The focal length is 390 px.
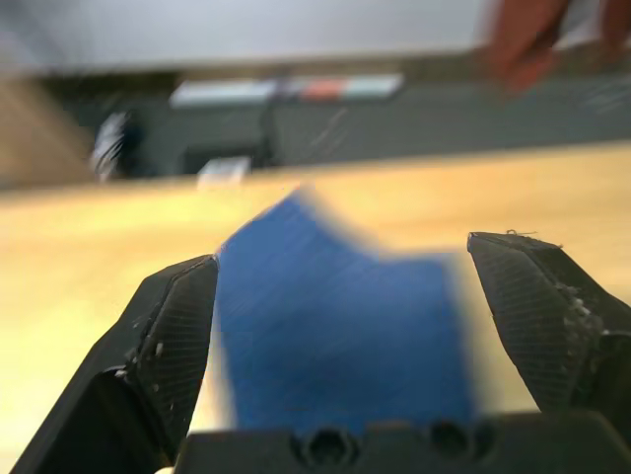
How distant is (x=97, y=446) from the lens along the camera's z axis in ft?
0.187

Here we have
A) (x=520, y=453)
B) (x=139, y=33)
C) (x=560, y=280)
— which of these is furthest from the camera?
(x=139, y=33)

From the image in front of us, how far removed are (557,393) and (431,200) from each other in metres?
0.119

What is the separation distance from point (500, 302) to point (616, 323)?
0.029 m

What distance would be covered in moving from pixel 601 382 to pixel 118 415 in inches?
3.03

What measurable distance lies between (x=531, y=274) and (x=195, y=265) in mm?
73

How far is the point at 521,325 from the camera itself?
7.8 cm

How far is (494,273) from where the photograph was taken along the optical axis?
9.3 centimetres

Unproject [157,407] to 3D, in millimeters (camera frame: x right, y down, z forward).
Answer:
(-28, 29, 65)

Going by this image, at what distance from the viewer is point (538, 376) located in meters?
0.073

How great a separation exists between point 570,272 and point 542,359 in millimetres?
17

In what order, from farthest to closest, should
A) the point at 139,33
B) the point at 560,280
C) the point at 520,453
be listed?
the point at 139,33 > the point at 560,280 > the point at 520,453

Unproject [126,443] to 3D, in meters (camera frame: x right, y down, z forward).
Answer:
(-0.031, 0.034, 0.061)

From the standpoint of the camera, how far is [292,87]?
3.526 feet

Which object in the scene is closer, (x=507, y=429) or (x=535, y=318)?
(x=507, y=429)

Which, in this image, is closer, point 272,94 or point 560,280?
point 560,280

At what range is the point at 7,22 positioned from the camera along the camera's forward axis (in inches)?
35.80

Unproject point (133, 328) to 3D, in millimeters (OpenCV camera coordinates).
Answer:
(-33, 17, 67)

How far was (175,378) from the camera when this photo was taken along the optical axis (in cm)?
7.0

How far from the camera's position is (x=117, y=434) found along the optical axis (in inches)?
2.36

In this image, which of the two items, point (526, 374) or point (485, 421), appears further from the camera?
point (526, 374)

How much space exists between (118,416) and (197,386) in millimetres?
20

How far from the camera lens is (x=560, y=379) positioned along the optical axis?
0.220ft
